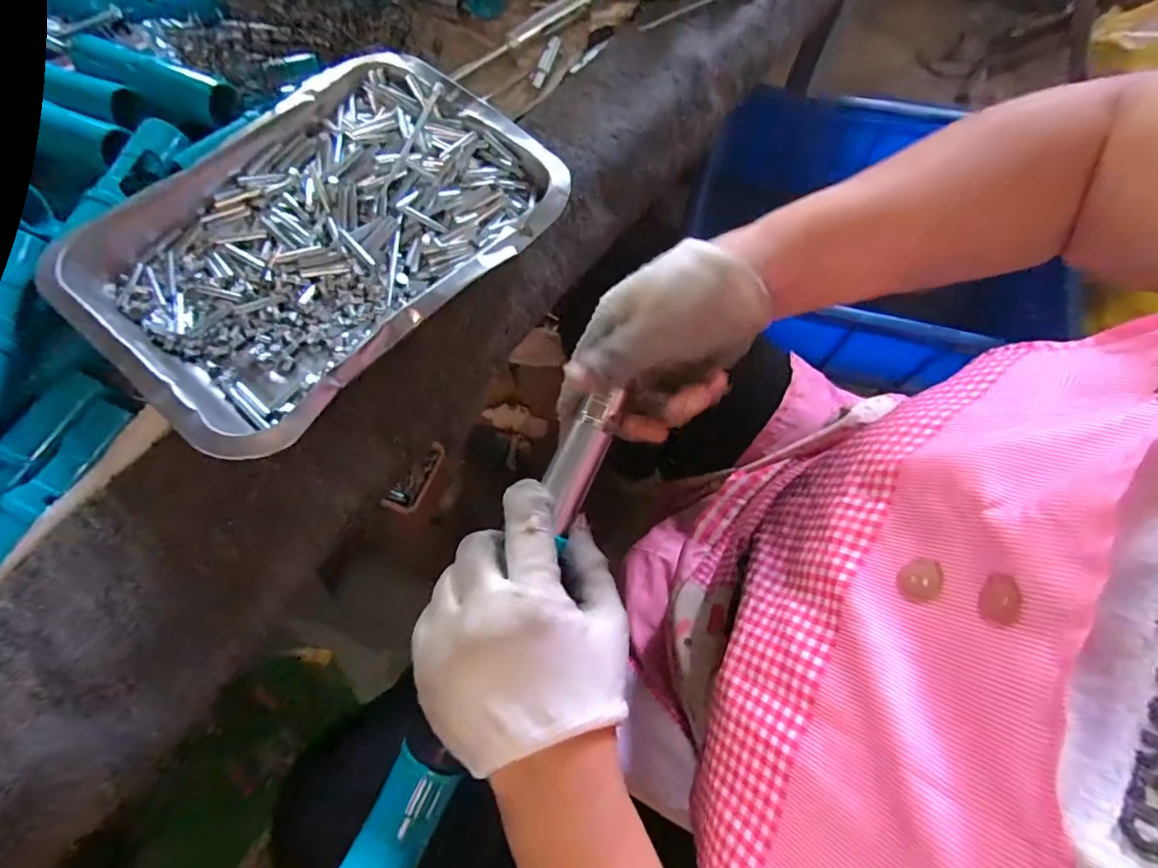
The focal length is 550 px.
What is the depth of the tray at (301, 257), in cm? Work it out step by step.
Endpoints: (135, 390), (481, 98)
Physical size ≈ 26.1 cm
Size in the image = sqrt((481 - 135)^2 + (390 - 98)^2) = 453 px
Distance from the camera = focal length * physical size / size in the image = 550 * 26.1 / 453 = 31.7 cm
